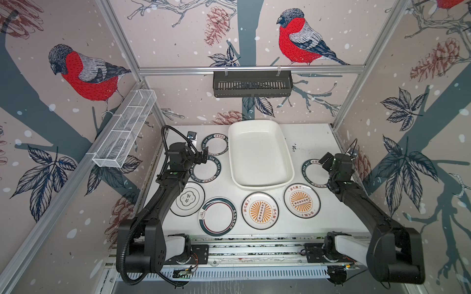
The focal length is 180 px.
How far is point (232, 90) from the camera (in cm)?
106.7
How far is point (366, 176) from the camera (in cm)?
96.6
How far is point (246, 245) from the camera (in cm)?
77.9
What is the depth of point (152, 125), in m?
1.150
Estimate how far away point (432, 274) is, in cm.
64.5
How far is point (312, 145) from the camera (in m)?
1.123
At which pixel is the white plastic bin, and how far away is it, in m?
(260, 158), 1.053 m
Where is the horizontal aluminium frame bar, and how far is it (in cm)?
(276, 70), 92.2 cm
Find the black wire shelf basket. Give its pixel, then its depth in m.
(236, 84), 0.957 m
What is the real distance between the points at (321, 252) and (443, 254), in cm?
38.1
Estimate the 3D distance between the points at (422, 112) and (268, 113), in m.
0.744
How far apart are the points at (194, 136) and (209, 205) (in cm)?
36.6
